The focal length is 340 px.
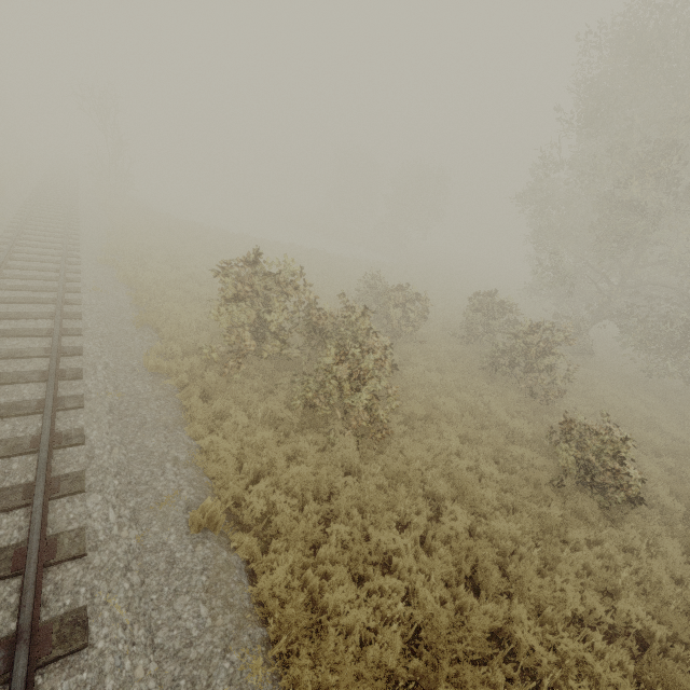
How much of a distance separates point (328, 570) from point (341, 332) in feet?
18.1

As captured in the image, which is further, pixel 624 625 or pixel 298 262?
pixel 298 262

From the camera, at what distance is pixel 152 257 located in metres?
17.7

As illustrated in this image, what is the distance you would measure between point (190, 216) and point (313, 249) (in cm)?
1422

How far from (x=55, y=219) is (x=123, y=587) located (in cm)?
2085

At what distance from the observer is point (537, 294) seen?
27.5m

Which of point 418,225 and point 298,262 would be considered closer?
point 298,262

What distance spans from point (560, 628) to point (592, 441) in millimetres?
4417

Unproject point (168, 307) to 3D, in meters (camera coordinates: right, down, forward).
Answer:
(-6.12, -1.29, 11.98)

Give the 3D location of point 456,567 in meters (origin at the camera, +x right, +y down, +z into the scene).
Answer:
(1.87, 3.72, 5.77)

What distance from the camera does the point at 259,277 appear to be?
30.1 ft

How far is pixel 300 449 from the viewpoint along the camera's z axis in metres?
7.29

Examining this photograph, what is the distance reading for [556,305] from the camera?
24.1 meters

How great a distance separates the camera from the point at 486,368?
1468 centimetres

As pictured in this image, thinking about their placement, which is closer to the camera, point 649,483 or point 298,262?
point 649,483

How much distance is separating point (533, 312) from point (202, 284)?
26433 mm

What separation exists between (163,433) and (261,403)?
2.16 metres

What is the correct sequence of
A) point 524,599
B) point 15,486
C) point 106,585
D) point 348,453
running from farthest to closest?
point 348,453
point 524,599
point 15,486
point 106,585

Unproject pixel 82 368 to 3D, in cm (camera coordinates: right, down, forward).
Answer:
(-561, 50, 738)

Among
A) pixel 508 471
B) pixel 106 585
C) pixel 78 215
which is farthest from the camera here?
pixel 78 215

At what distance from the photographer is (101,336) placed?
8930 mm
